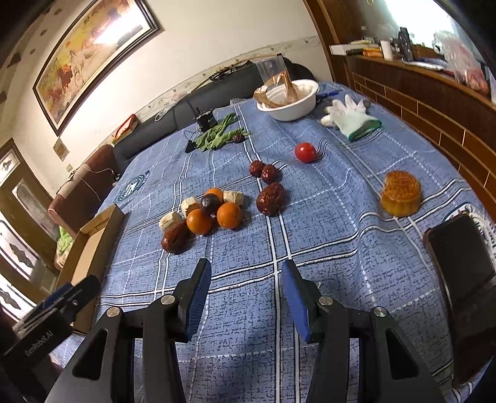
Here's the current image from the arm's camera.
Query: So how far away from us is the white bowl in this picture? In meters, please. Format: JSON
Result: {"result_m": 0.335}
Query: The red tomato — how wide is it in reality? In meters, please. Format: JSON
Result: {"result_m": 0.031}
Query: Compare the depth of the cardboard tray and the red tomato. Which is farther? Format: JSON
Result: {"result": "cardboard tray"}
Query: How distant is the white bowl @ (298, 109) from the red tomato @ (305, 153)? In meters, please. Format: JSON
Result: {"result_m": 0.156}
